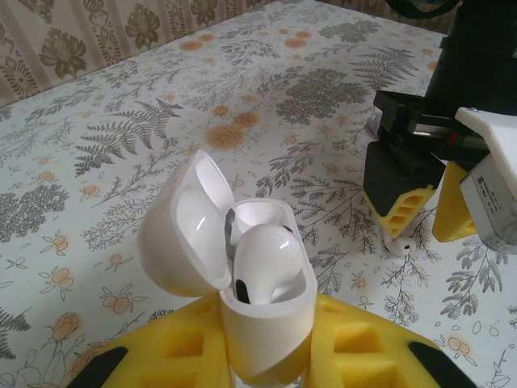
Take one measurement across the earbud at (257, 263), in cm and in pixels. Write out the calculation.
Real size ≈ 1.5 cm
Endpoints: (233, 263), (301, 263)
Size in pixels = 301 - 233 = 68 px
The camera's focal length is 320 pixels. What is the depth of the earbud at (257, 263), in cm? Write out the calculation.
Depth = focal length · real size / size in pixels = 320 · 1.5 / 68 = 7.1 cm
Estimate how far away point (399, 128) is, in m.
0.192
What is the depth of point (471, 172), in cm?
16.2
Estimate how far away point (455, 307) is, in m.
0.232
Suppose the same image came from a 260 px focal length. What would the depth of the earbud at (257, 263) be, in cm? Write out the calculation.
Depth = focal length · real size / size in pixels = 260 · 1.5 / 68 = 5.7 cm
